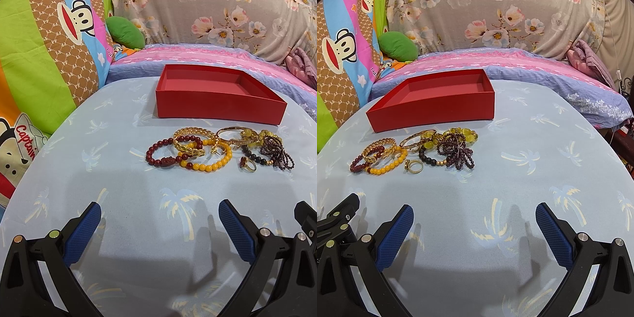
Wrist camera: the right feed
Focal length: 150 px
Find which of the spot at (x=400, y=150) and the spot at (x=555, y=73) lies farther from the camera.
Answer:
the spot at (x=555, y=73)
Distance of the spot at (x=416, y=228) from the lens? Round it.
Answer:
around 0.13 meters
Camera-to-spot at (x=511, y=76) range? Round it.
Answer:
around 0.47 meters
